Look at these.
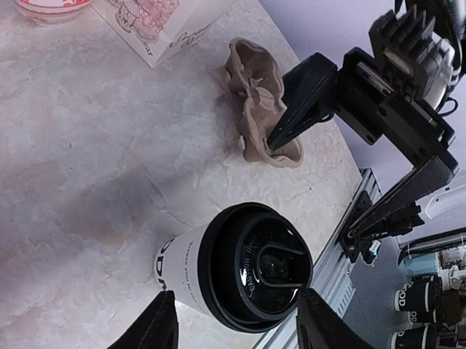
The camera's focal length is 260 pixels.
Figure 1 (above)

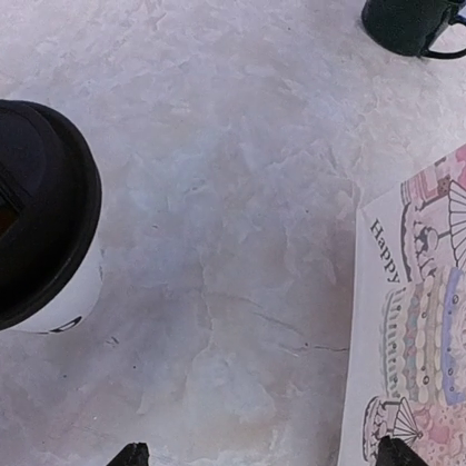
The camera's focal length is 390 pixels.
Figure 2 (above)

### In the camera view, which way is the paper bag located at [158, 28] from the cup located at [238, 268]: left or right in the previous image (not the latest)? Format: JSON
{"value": "left"}

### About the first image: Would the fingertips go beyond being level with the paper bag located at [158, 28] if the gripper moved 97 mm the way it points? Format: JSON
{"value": false}

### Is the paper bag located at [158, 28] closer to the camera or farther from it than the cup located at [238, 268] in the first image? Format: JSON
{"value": "farther"}

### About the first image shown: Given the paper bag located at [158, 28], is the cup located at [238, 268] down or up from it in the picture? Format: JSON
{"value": "down"}

